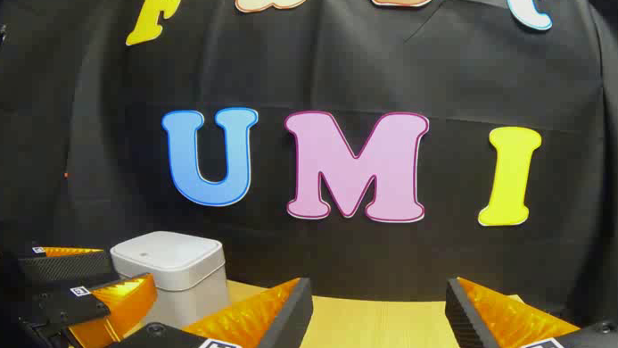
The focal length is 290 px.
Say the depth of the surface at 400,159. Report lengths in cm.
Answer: Approximately 69.6 cm.
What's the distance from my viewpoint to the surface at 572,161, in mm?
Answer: Approximately 590 mm.
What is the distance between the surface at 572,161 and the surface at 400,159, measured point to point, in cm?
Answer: Approximately 56.9 cm.
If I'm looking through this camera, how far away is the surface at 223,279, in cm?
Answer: Approximately 62.3 cm.
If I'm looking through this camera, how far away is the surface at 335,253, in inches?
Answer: Approximately 31.3 in.
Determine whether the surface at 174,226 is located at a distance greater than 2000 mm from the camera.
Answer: No.
